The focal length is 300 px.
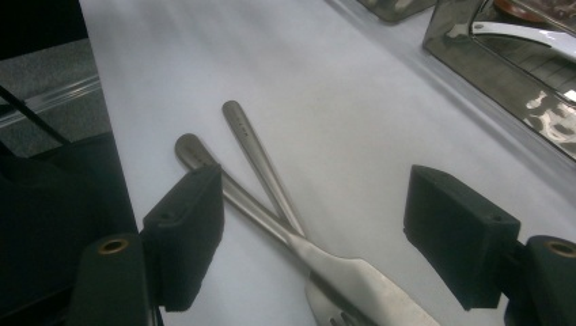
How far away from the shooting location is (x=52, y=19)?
44.29 inches

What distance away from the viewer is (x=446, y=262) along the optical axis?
79 millimetres

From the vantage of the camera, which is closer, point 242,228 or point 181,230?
point 181,230

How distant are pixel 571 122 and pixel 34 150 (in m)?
1.349

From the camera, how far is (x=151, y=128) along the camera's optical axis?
21.3 centimetres

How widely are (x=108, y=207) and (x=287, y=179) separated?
0.141m

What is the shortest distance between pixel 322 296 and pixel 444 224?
0.088 m

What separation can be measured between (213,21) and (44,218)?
8.19 inches

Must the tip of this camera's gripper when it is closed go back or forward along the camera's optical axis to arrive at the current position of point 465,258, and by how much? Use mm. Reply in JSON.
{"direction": "back", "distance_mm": 41}

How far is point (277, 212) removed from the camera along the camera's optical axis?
6.92 inches

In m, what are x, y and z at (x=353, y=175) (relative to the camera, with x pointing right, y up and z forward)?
(0.041, -0.008, 0.185)

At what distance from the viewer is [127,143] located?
0.207 metres

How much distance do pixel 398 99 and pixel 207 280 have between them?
0.572ft

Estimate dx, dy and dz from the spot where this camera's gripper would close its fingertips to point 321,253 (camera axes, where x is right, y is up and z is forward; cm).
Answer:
(0.8, -4.0, 3.8)

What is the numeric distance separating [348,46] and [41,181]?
256 mm

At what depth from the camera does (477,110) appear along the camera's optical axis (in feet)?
0.674

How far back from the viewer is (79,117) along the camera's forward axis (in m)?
1.125

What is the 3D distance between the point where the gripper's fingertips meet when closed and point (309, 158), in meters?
0.082

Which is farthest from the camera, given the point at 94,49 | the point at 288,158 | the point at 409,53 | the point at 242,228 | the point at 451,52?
the point at 94,49

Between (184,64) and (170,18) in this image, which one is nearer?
(184,64)

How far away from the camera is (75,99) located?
1.171m

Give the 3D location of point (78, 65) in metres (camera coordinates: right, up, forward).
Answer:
(-0.897, 0.417, 1.254)

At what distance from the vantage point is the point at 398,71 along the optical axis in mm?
229

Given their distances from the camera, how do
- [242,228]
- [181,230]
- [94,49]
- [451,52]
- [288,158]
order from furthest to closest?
[94,49] > [451,52] > [288,158] > [242,228] > [181,230]

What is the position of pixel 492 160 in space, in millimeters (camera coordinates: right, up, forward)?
(129, 1, 185)

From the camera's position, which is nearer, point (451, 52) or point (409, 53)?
point (451, 52)

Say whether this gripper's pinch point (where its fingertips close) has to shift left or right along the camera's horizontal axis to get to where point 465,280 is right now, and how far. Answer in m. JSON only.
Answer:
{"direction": "right", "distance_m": 0.035}
